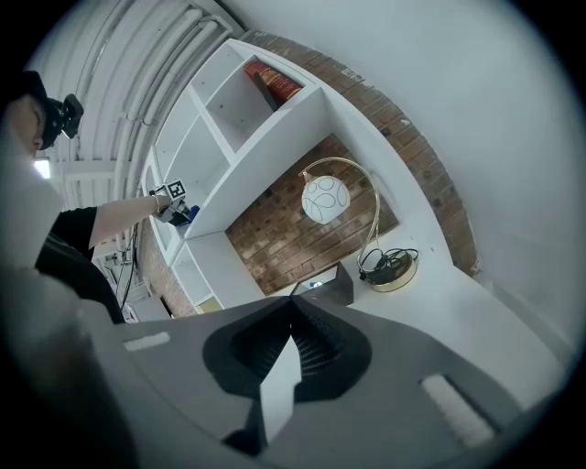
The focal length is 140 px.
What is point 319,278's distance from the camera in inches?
19.95

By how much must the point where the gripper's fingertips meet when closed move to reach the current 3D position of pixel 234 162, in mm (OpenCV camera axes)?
(-153, -244, 232)

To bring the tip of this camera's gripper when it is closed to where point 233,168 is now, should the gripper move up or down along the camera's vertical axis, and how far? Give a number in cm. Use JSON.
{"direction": "up", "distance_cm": 23.1}

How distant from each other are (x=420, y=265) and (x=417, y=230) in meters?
0.10

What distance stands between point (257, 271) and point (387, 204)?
74.0 cm

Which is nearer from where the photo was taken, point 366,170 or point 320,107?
point 320,107

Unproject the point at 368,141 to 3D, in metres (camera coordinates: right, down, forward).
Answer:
(0.170, -0.206, 0.258)

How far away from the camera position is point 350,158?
49.6 cm

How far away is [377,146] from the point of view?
236mm

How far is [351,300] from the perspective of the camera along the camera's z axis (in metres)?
0.37

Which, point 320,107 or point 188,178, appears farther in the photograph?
point 188,178

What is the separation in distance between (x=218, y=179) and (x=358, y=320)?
83.7 cm

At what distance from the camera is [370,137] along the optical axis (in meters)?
0.24

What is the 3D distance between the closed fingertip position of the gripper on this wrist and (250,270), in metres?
0.76

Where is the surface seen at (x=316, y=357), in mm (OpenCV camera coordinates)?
(16, 87, 76)

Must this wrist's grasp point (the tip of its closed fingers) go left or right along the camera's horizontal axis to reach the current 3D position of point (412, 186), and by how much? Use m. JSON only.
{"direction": "right", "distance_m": 0.239}

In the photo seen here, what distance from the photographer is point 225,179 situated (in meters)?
0.36

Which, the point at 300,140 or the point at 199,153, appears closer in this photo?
the point at 300,140

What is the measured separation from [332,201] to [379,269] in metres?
0.24

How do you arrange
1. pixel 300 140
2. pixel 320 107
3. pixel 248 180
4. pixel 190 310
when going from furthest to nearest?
pixel 190 310 → pixel 248 180 → pixel 300 140 → pixel 320 107

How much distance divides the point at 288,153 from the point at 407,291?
21.03 inches

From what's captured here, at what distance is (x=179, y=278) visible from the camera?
1.987 feet

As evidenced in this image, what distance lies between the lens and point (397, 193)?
11.80 inches

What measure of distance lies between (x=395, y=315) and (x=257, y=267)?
2.272 feet

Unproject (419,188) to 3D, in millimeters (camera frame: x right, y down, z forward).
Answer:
(246, -86, 207)

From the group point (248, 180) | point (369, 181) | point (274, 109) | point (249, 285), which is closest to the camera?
point (274, 109)

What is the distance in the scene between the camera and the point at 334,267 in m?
0.49
